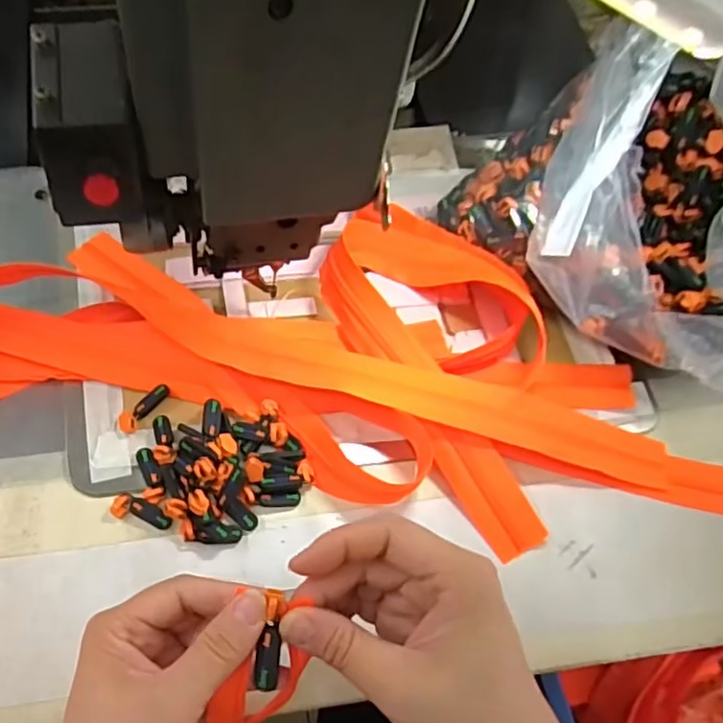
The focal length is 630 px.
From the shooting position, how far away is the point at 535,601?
36.3 centimetres

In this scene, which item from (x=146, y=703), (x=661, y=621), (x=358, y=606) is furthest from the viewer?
(x=661, y=621)

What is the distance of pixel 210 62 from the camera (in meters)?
0.24

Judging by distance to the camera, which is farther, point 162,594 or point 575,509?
point 575,509

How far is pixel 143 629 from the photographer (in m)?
0.25

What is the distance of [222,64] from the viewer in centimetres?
24.5

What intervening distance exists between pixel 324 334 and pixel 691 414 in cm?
24.8

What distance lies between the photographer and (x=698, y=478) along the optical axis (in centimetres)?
42.6

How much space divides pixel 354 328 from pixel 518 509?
14.8 centimetres

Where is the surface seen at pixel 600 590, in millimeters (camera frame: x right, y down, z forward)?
(135, 138, 377)

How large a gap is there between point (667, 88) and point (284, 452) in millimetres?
350

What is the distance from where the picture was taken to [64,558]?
31.7cm

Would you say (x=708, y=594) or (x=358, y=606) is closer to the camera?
(x=358, y=606)

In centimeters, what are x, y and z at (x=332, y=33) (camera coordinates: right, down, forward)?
(-1.5, -10.8, 24.5)

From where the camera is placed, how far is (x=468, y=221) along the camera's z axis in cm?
45.8

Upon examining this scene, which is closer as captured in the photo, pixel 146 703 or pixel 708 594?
pixel 146 703

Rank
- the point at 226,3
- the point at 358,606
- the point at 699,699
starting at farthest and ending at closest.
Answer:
the point at 699,699 > the point at 358,606 > the point at 226,3

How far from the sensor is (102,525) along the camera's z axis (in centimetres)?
33.2

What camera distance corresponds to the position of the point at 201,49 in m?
0.24

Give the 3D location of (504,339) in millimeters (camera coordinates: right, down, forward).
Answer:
(85, -6, 432)

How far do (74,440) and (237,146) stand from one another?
0.650 ft

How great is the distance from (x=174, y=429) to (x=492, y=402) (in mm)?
191

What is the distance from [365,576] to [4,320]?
0.896 feet
